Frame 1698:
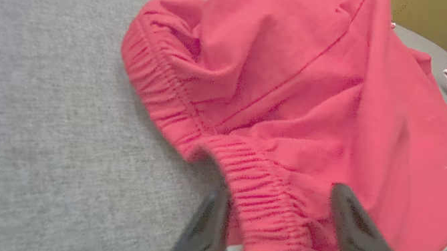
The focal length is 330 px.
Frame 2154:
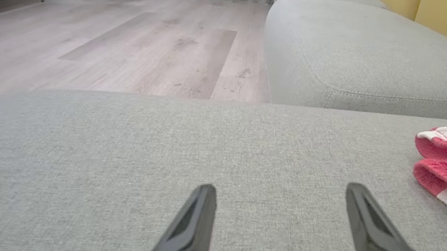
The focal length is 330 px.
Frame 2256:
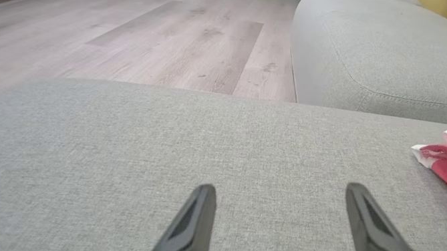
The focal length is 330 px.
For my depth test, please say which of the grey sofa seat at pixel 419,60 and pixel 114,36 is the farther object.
pixel 114,36
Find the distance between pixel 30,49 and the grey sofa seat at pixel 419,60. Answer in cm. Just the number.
149.0
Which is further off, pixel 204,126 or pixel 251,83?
pixel 251,83
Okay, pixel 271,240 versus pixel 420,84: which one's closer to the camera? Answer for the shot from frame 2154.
pixel 271,240
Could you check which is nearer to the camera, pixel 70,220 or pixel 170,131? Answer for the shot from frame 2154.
pixel 70,220
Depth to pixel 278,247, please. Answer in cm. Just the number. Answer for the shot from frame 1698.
9.0
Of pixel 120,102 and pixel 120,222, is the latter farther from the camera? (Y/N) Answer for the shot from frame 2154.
N
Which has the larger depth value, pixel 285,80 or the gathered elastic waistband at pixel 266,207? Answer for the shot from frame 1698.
pixel 285,80
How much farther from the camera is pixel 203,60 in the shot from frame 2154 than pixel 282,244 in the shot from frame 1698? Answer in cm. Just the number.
162.2
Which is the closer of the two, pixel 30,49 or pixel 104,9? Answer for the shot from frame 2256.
pixel 30,49
